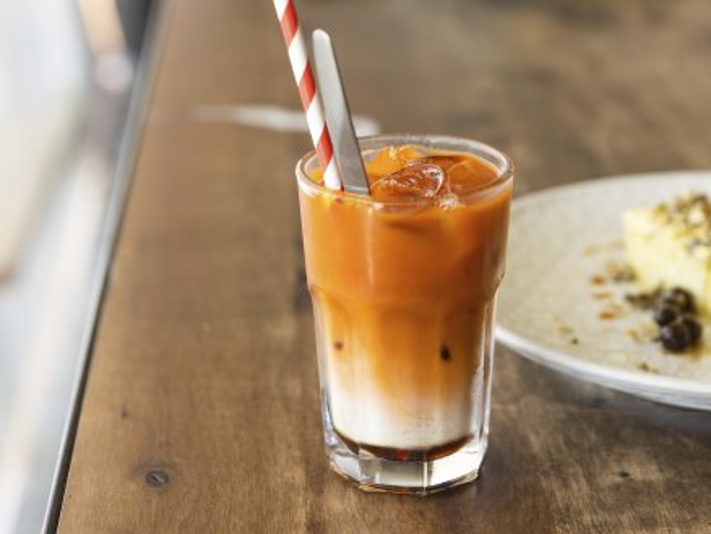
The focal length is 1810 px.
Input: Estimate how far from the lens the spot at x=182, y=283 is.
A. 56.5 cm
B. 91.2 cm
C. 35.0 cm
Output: B.
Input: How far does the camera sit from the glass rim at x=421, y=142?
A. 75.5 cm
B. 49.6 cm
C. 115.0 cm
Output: A.
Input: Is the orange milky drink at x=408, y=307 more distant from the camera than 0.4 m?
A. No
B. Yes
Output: B.
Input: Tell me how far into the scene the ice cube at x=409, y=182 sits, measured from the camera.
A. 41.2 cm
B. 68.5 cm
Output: B.
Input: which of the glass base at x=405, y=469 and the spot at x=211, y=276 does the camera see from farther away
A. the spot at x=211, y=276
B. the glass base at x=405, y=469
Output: A.
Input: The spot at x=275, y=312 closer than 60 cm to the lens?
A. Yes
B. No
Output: B.
